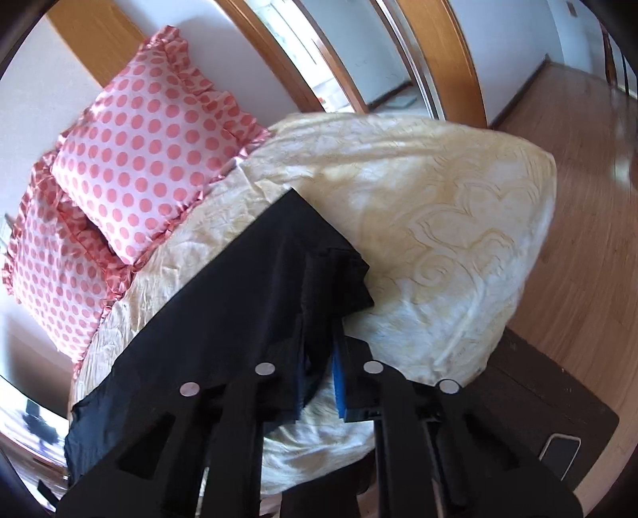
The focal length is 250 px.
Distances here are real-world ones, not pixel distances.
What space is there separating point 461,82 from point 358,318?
1.549 meters

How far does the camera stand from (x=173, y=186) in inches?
15.35

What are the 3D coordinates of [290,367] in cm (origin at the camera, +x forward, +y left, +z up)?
(7.8, 1.0, -3.7)

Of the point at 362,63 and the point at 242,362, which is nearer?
the point at 242,362

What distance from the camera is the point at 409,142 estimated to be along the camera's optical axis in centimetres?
19.7

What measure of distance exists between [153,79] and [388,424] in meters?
0.574

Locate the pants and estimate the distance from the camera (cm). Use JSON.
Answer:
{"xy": [239, 298], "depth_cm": 17.5}

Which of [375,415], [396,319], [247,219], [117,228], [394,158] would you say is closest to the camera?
[375,415]

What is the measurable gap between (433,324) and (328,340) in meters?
0.051

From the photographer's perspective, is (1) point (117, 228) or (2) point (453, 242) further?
(1) point (117, 228)

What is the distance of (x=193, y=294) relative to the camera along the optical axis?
0.199 m

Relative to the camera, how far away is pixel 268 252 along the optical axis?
190 millimetres

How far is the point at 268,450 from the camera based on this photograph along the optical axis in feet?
0.336

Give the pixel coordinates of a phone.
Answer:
(559,451)

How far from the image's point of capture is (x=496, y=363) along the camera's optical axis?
265 mm

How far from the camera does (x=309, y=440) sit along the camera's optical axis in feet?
0.329

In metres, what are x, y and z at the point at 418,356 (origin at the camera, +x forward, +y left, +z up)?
(0.102, -0.047, -0.046)

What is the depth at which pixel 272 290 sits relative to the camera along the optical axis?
6.46 inches

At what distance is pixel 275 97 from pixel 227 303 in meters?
0.607
